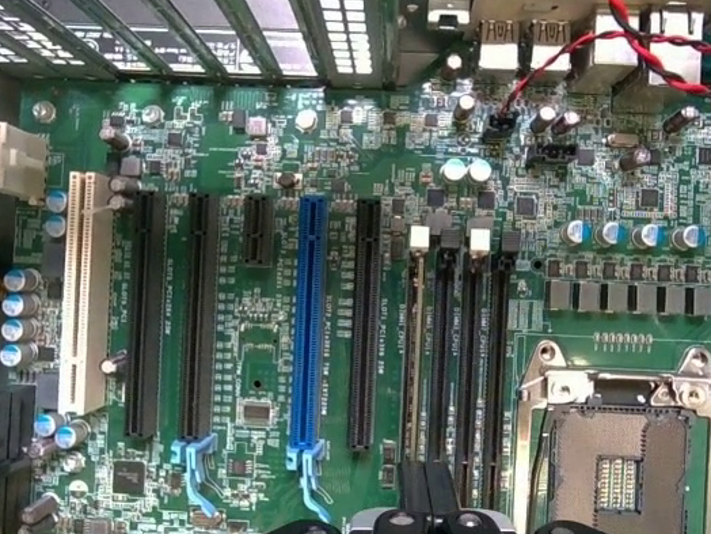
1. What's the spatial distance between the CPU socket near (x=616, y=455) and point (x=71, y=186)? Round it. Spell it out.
twenty-two centimetres
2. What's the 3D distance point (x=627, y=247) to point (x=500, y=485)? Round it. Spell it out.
ten centimetres
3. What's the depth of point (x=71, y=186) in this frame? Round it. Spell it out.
nineteen centimetres
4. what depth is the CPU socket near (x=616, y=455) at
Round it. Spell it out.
nineteen centimetres
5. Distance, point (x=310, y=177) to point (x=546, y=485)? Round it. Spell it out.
fifteen centimetres
